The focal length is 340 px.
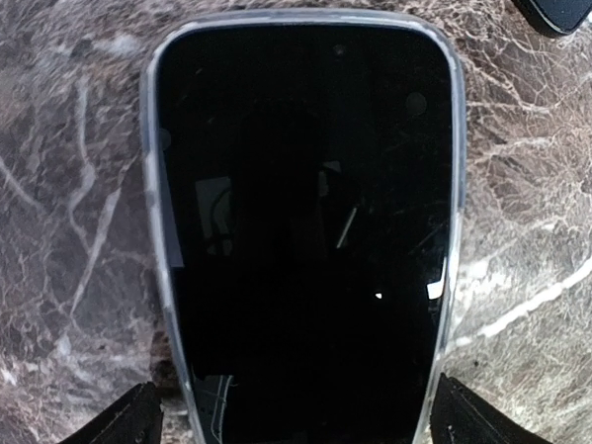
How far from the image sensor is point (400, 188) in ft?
0.260

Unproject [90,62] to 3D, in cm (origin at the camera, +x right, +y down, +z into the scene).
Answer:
(-5.7, -4.4, 7.5)

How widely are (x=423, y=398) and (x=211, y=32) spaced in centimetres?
12.1

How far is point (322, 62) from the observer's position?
0.070 metres

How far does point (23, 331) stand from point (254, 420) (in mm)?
88

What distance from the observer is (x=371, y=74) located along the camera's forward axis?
0.235ft

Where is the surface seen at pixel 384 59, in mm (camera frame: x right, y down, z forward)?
(21, -38, 71)

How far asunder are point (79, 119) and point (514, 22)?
13.3 cm

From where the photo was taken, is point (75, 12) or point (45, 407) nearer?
point (75, 12)

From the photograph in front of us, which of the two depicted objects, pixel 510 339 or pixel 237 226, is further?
pixel 510 339

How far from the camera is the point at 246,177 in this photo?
7.7 cm

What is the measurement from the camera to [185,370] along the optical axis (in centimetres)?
8.8

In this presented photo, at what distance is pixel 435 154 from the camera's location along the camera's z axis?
0.077 meters

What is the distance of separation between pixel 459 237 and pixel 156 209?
81 millimetres

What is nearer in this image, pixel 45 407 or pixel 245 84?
pixel 245 84

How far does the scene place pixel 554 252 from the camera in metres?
0.094

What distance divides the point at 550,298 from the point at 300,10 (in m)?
0.125

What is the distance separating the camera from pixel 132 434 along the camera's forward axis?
72 millimetres

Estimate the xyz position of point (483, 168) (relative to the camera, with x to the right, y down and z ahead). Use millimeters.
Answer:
(54, -15, 87)

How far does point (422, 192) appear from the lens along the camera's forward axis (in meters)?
0.080

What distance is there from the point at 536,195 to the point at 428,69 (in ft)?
0.183
